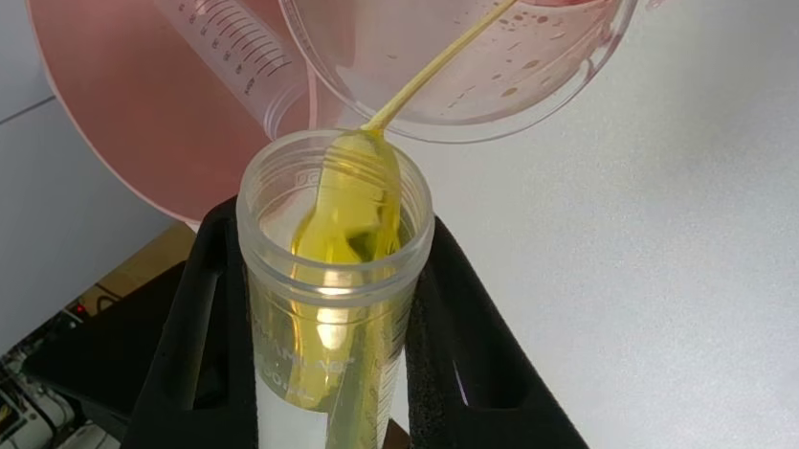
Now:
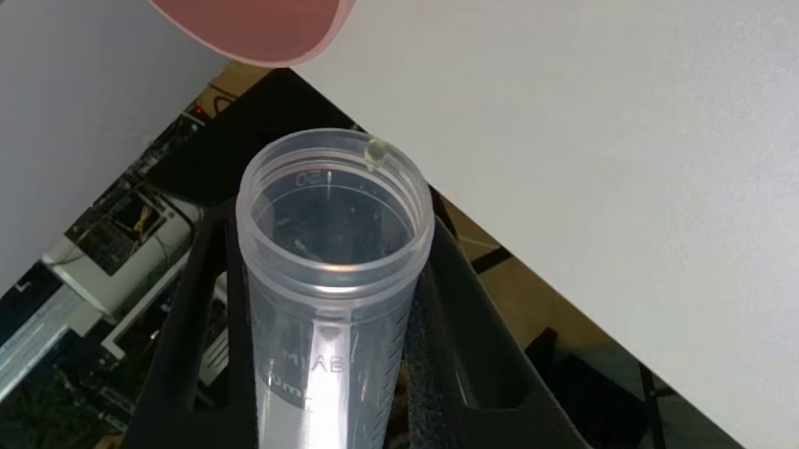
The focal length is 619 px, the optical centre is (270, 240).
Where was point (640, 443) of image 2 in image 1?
out of view
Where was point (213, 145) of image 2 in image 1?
[94, 340]
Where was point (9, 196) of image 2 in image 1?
out of view
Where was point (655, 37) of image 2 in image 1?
[543, 233]
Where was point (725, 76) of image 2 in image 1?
[600, 268]
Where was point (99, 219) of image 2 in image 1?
out of view
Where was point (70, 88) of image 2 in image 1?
out of view
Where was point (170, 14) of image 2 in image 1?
[122, 175]
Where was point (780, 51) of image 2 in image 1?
[639, 248]
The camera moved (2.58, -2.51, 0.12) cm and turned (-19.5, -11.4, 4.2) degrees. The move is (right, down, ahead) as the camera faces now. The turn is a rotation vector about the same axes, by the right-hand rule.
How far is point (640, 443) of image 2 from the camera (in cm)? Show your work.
Same point in image 1: out of view, so can't triangulate
Depth by eye ~ 173.7 cm
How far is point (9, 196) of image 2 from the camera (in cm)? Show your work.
Same point in image 1: out of view, so can't triangulate
Depth by eye ~ 57.3 cm
